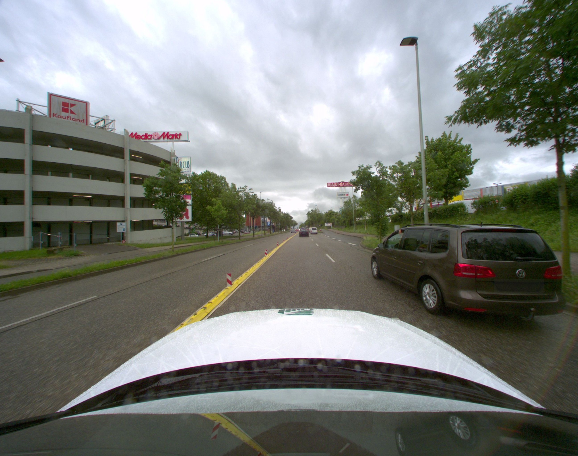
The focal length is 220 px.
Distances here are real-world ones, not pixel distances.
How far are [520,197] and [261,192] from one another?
42664mm

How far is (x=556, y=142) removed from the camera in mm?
4858

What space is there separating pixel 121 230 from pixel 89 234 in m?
5.74

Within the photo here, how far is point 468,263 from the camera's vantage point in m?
3.07

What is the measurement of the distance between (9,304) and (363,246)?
16.8 metres

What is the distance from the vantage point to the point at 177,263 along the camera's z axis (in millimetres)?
11520

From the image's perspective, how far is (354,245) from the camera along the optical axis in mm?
18942

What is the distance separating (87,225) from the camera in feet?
85.4

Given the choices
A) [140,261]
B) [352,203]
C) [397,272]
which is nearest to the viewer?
[397,272]

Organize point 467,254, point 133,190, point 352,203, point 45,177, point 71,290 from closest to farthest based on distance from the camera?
1. point 467,254
2. point 71,290
3. point 45,177
4. point 133,190
5. point 352,203

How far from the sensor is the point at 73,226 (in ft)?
91.4

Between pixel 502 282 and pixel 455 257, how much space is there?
2.08 ft

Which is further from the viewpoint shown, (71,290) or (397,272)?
(71,290)

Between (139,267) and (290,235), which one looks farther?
(290,235)

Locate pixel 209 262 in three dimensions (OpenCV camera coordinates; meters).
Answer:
(-4.18, 1.77, 10.86)

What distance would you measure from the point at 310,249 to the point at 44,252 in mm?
22274

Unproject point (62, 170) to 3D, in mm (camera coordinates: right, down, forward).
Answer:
(-25584, -6119, 23993)

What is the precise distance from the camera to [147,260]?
39.9 feet

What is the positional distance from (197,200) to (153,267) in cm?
3698

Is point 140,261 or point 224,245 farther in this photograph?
point 224,245

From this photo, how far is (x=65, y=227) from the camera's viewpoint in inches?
972

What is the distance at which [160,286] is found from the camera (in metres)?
6.16

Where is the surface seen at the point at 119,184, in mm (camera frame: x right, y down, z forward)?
(-20310, -4896, 25363)
